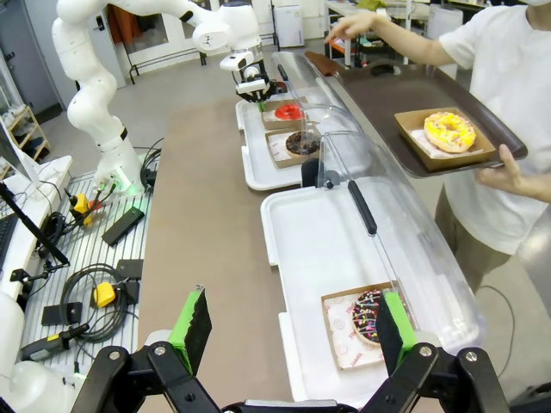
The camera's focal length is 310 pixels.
[INFO] point (520,86) observed depth: 40.2 cm
[INFO] camera-to-point (205,98) distance: 288.2 cm
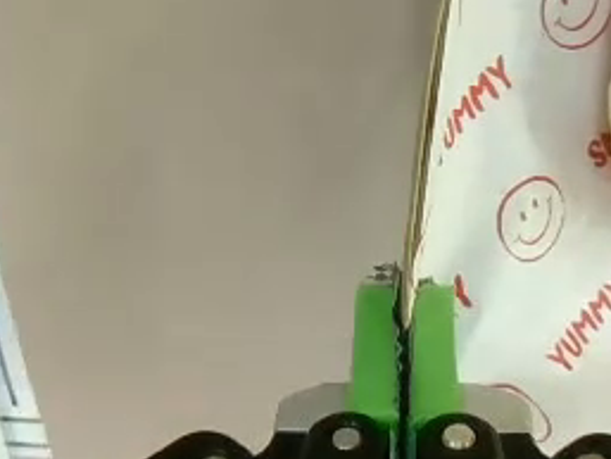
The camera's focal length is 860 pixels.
[INFO] point (110,405) observed depth: 52.2 cm
[INFO] camera-to-point (362,426) distance: 11.1 cm
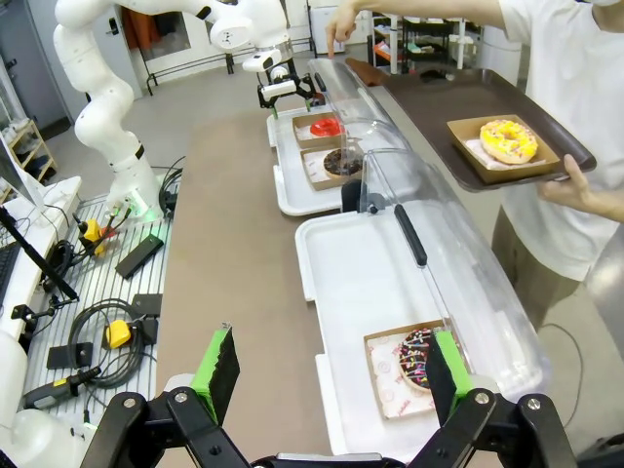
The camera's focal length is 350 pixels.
[INFO] point (480,323) observed depth: 32.7 cm
[INFO] camera-to-point (336,322) distance: 54.7 cm
